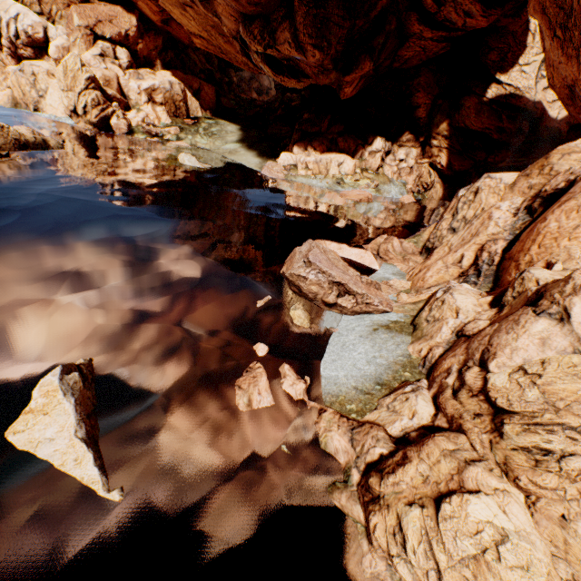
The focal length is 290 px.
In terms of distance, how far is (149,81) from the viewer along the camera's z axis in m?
47.6

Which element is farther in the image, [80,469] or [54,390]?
[54,390]

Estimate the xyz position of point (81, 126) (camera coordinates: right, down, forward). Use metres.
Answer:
(-29.67, -23.23, 41.19)

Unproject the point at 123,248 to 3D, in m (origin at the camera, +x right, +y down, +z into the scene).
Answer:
(-8.55, -2.17, 14.91)

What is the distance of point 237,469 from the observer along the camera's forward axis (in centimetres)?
702

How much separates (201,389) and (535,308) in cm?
926

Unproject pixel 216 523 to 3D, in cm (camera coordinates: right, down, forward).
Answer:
(-155, 487, 607)

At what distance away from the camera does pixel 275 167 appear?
38.4 meters

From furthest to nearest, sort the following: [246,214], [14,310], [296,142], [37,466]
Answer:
[296,142] → [246,214] → [14,310] → [37,466]

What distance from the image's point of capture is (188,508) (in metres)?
6.20

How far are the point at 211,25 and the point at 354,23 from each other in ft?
72.9

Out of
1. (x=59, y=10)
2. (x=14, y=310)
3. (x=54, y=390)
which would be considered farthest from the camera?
(x=59, y=10)

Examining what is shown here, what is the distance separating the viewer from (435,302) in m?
11.2

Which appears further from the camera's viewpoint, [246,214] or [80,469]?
[246,214]

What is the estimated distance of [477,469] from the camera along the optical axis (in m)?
5.76

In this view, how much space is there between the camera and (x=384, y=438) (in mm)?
7188

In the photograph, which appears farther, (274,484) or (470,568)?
(274,484)

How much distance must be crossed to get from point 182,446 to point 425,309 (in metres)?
9.72

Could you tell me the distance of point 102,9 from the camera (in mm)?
44938

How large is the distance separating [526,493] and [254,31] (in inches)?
1619

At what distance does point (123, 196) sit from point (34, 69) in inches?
1653

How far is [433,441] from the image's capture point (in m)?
6.29

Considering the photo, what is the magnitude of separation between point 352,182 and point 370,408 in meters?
36.5
